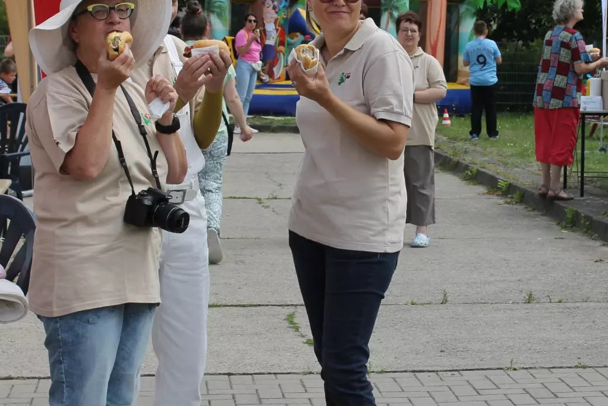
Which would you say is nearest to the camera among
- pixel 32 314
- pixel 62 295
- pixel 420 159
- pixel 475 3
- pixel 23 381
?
pixel 62 295

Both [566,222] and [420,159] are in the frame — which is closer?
[420,159]

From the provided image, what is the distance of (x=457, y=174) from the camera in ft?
51.1

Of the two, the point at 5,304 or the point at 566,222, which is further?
the point at 566,222

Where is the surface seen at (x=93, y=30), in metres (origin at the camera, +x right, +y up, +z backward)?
(-0.58, 0.48, -3.21)

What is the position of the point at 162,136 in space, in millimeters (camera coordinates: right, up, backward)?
(-429, 200, -3498)

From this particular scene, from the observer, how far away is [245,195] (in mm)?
13188

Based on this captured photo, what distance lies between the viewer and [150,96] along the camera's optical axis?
3445 millimetres

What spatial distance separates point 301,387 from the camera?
5553mm

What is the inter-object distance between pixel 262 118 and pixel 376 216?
2090 cm

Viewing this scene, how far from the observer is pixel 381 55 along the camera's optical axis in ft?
11.8

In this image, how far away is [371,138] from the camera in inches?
139

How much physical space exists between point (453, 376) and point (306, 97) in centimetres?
251

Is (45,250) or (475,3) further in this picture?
(475,3)

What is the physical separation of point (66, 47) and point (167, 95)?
1.10ft

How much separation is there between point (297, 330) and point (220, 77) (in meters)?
3.26

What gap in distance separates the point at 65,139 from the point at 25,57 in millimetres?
9932

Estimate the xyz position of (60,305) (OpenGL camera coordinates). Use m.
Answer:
(-0.67, -0.28, -3.19)

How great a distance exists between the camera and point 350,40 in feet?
12.1

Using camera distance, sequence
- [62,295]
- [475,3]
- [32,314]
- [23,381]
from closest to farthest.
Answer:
[62,295]
[23,381]
[32,314]
[475,3]

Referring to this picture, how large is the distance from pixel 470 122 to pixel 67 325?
21.2 metres

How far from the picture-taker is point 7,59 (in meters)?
15.1

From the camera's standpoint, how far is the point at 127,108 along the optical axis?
3.33 m
